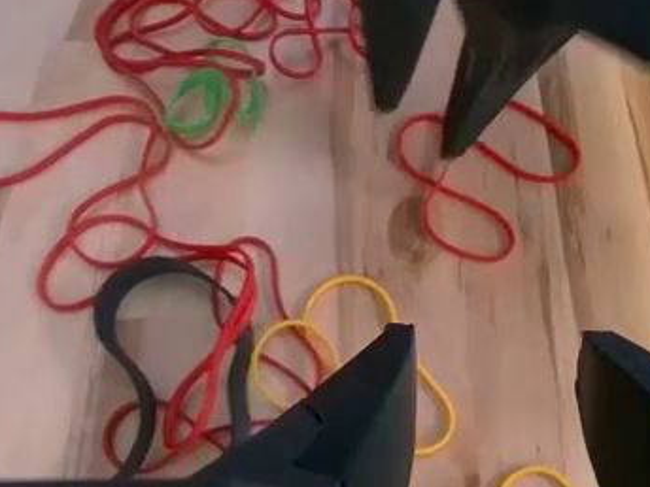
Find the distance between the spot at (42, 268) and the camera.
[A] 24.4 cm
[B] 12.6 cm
[A] 24.4 cm
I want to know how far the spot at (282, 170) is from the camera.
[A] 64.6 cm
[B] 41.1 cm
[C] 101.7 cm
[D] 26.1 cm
[D] 26.1 cm
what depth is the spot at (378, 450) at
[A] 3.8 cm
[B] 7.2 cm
[B] 7.2 cm
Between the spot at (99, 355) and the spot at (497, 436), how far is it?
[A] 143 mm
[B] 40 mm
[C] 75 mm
[A] 143 mm
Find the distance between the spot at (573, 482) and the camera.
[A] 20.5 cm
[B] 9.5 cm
[A] 20.5 cm
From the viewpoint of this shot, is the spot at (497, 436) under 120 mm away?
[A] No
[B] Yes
[A] No
